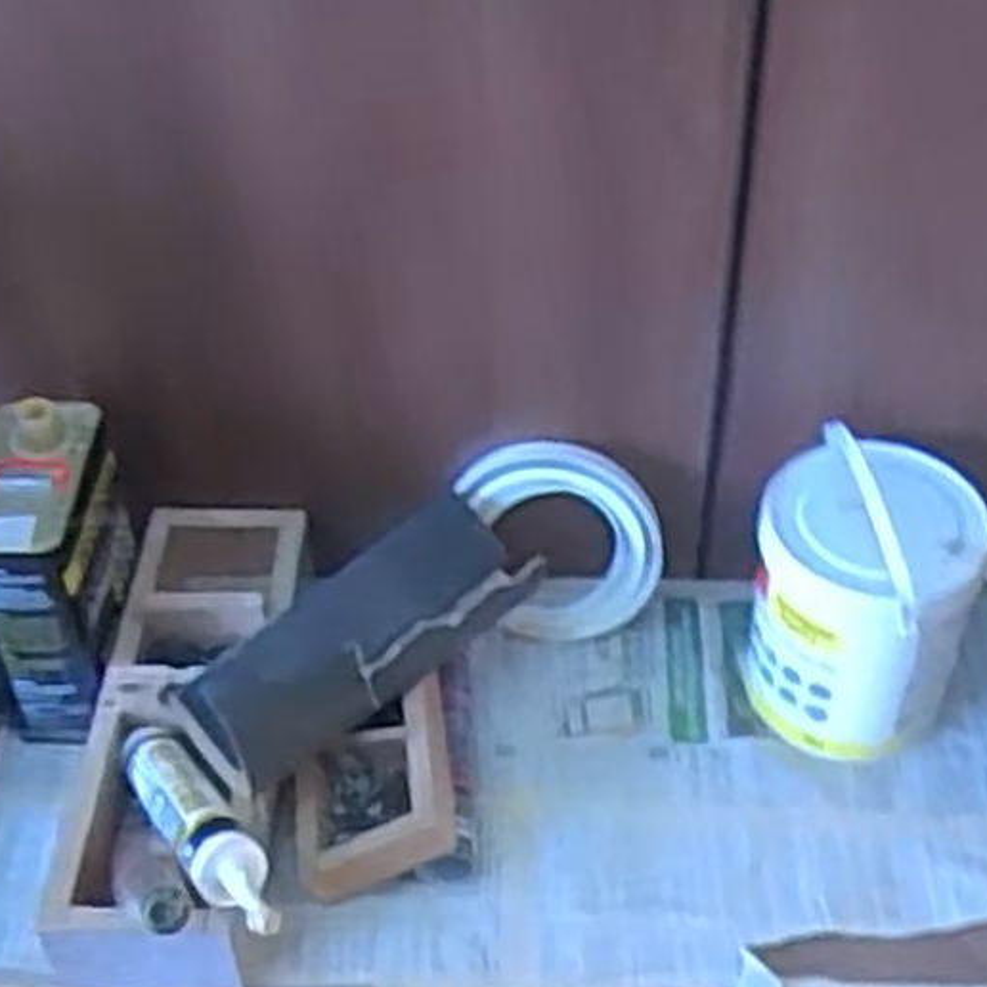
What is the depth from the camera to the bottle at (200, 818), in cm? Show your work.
Edges: (140, 726), (274, 934)
True span across the view: about 17.6 cm
Apparent span = sqrt((274 - 140)^2 + (934 - 726)^2) = 247 px
Focal length: about 1490 px
Distance from the camera = focal length * true span / apparent span = 1490 * 17.6 / 247 = 106.2 cm
